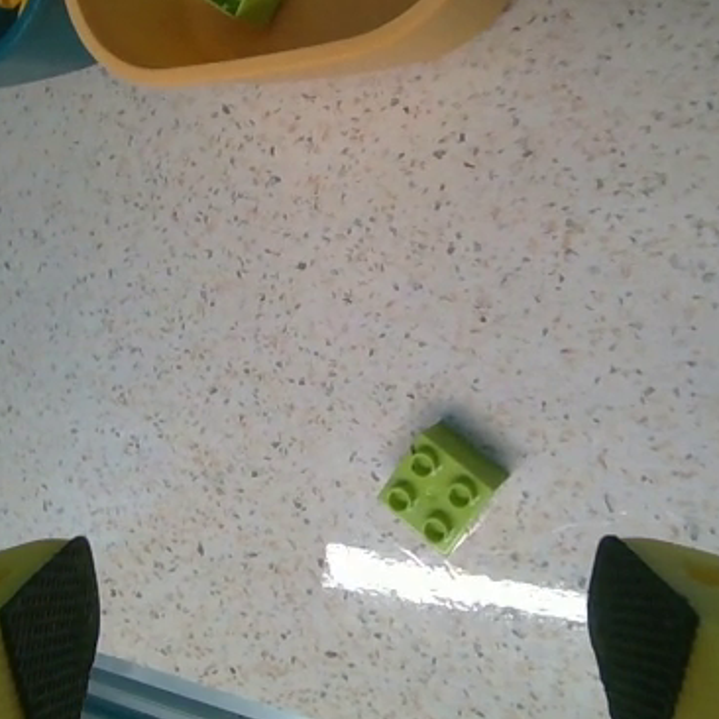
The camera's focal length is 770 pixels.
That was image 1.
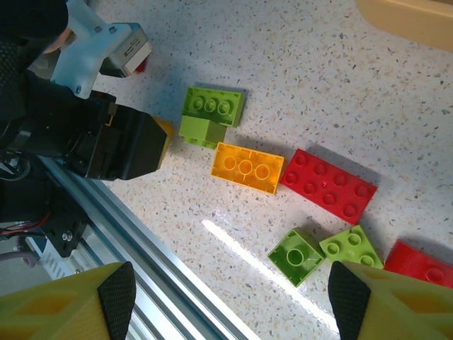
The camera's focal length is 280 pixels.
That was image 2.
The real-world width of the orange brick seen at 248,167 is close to 1.2 inches.
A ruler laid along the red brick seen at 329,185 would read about 2.5 inches.
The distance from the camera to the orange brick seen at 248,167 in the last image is 9.3 inches.
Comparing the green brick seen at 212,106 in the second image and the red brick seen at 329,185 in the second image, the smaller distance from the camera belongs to the red brick.
